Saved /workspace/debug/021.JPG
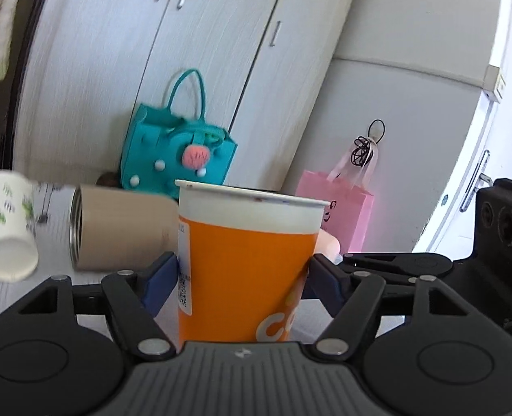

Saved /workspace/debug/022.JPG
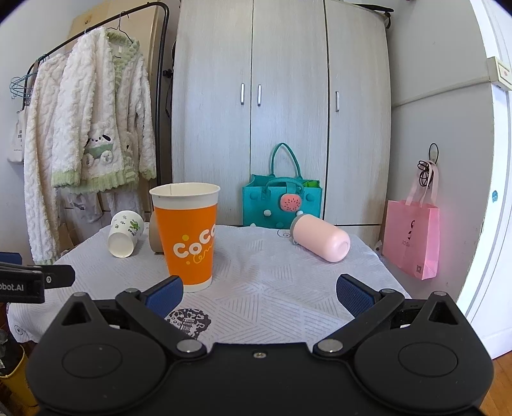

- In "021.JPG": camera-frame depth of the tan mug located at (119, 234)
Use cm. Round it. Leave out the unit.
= 23
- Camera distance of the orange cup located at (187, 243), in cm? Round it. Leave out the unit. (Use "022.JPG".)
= 27
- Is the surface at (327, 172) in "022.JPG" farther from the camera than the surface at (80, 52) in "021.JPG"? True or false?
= true
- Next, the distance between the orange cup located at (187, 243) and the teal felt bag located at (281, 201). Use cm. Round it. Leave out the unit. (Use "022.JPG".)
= 61
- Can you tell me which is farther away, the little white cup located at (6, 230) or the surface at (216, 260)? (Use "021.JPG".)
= little white cup located at (6, 230)
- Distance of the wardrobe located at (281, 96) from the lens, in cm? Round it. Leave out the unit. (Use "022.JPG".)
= 93
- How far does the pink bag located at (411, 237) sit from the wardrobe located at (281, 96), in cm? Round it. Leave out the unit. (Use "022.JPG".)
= 79
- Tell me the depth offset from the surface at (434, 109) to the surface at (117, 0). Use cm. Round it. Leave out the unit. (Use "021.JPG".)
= -16
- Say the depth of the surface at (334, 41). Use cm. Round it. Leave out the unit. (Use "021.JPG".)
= 108
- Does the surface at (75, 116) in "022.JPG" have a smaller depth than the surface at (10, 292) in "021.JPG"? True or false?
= false
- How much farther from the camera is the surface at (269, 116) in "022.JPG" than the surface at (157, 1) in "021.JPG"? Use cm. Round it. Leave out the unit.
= 27
